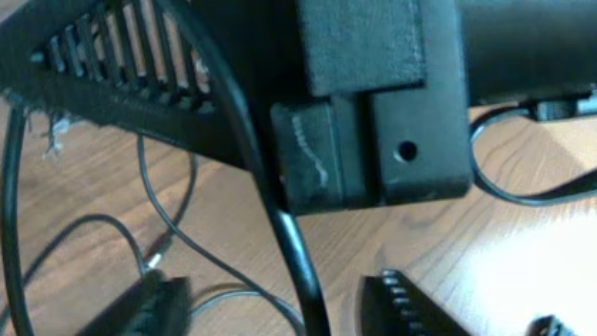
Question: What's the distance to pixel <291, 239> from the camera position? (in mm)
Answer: Around 88 mm

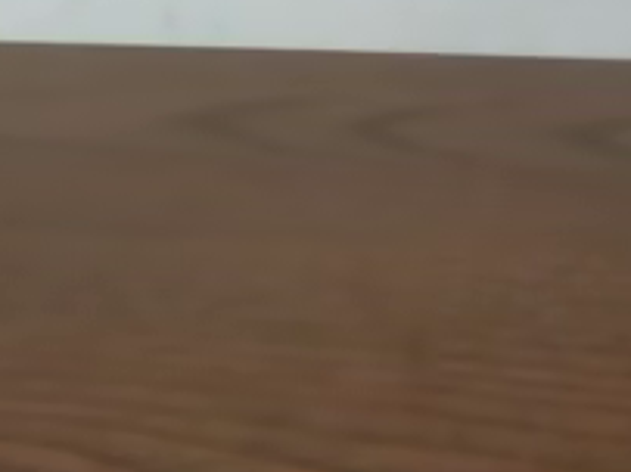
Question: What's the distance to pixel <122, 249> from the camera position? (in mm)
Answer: Around 425 mm

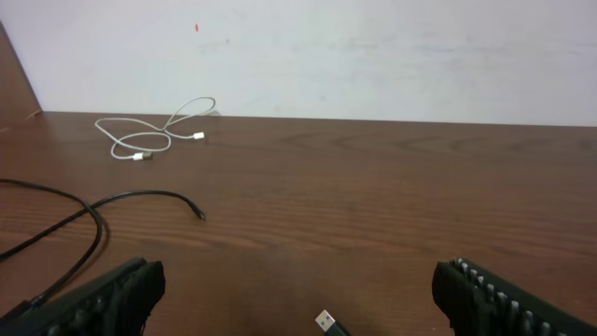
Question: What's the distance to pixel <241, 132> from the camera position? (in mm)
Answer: Around 554 mm

